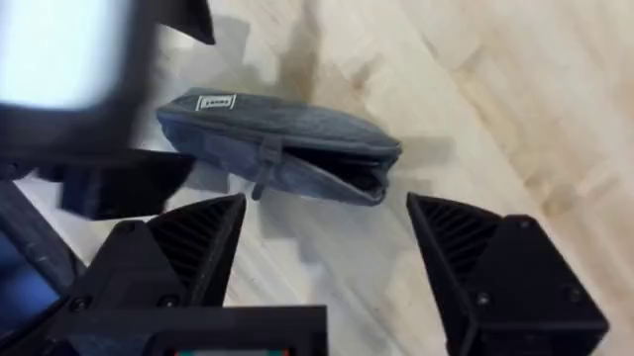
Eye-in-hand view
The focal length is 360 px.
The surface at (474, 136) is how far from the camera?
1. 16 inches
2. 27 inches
1.
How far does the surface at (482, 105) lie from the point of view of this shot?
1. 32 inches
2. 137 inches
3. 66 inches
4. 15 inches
4.
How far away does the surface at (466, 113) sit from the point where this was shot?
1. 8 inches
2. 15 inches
2.
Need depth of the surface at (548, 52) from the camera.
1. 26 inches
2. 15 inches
2.
